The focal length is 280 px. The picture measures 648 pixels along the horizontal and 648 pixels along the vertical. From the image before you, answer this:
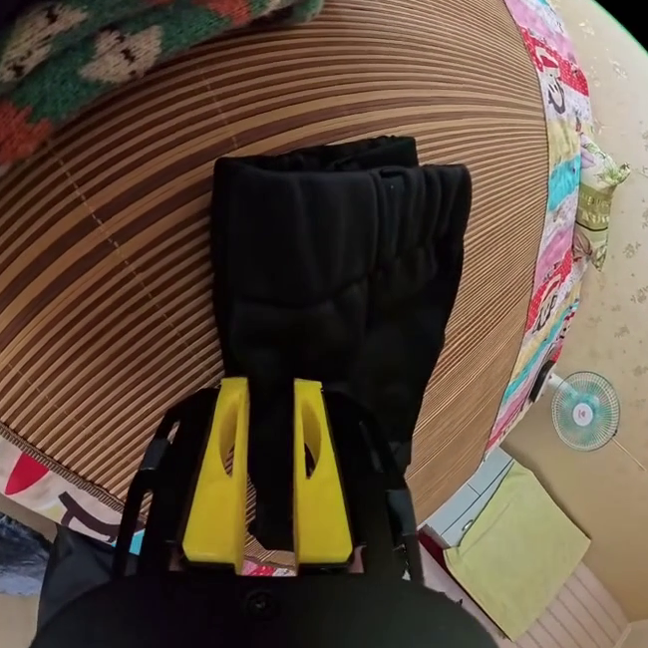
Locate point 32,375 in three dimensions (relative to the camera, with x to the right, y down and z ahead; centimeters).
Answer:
(-18.3, 2.1, 11.3)

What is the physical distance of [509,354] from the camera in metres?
0.699

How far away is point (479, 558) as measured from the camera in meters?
1.439

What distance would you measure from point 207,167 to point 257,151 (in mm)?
35

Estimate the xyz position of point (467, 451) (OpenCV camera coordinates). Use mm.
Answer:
(519, 410, 862)

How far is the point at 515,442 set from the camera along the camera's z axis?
1.913 m

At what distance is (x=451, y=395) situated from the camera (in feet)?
1.763

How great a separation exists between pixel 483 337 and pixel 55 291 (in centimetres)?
62.3

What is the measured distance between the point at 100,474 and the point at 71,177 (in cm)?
21.9

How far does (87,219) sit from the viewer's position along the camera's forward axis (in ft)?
0.384

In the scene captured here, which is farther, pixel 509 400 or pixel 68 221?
pixel 509 400

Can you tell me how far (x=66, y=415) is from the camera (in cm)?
13.4

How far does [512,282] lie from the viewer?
52.9cm

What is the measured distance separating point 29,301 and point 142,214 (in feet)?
0.278

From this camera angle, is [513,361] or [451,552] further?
[451,552]

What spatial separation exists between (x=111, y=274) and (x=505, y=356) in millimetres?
820

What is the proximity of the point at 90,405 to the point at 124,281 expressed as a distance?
92mm

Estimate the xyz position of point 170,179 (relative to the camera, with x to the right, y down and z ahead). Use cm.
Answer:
(-8.3, -8.9, 14.0)

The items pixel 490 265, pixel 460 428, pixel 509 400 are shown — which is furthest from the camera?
pixel 509 400

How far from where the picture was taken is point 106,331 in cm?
14.3

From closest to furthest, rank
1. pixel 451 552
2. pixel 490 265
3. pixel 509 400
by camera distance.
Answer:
pixel 490 265 → pixel 509 400 → pixel 451 552

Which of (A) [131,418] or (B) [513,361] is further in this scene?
(B) [513,361]

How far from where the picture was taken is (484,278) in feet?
1.406
